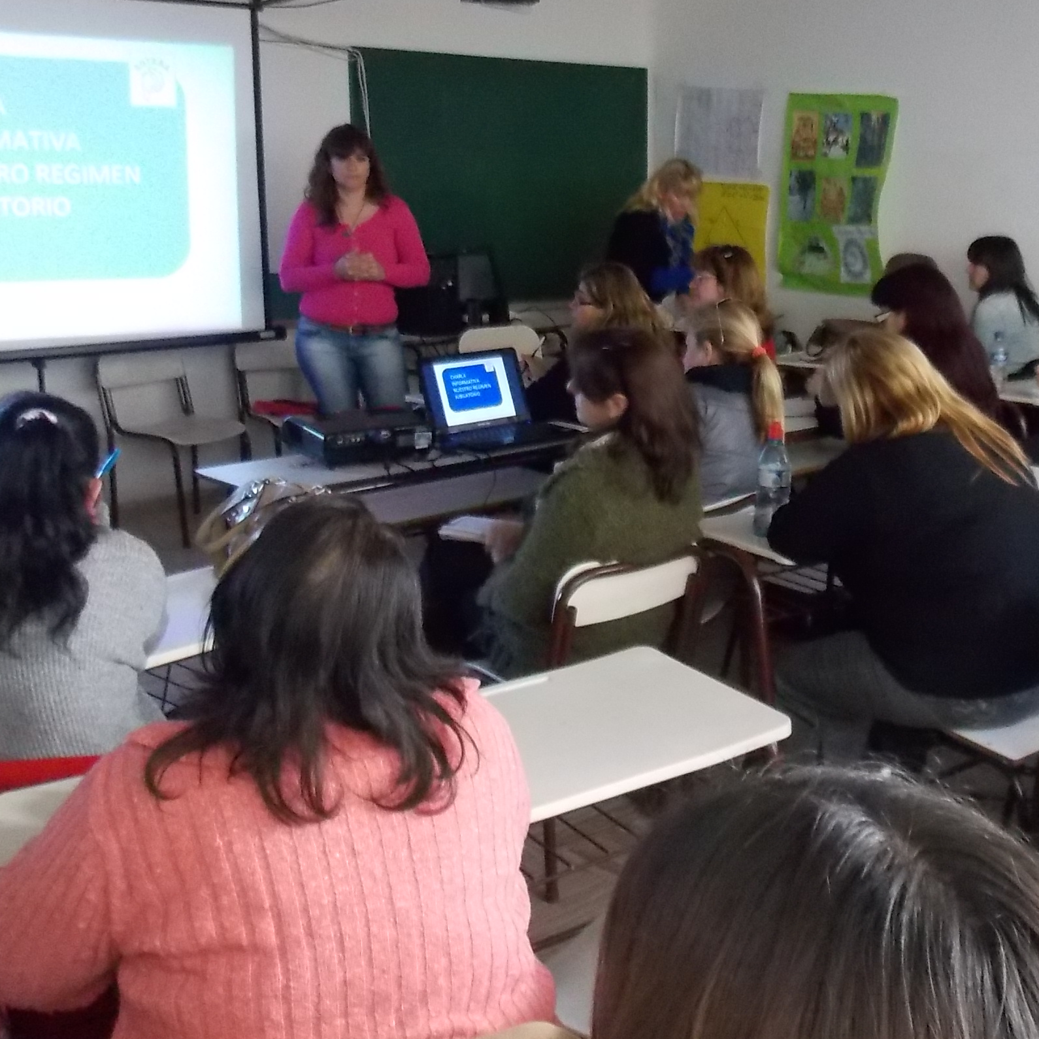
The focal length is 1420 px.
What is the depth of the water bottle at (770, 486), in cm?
301.1
